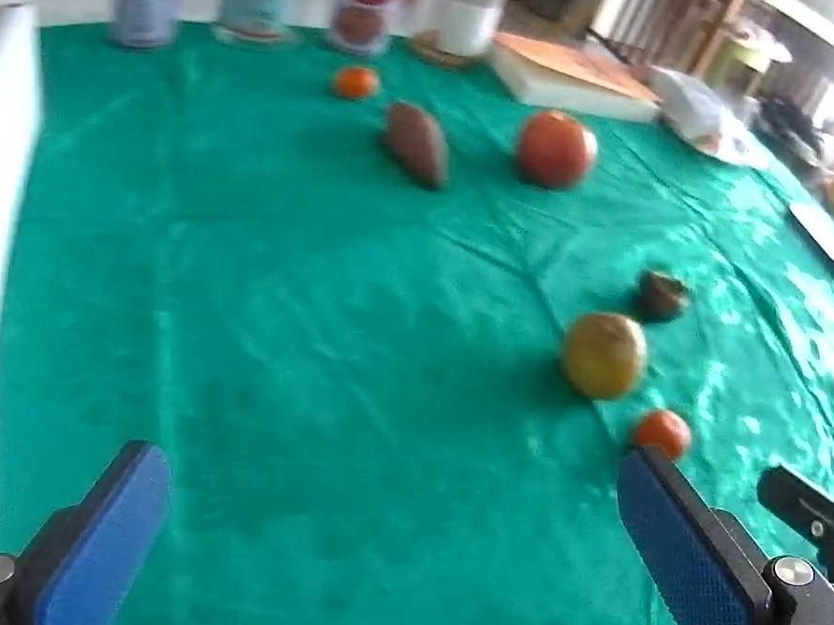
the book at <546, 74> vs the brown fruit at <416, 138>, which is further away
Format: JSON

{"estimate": "book"}

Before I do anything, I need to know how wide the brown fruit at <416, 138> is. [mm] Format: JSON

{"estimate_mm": 46}

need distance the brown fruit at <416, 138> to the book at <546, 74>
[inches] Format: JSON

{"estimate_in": 10}

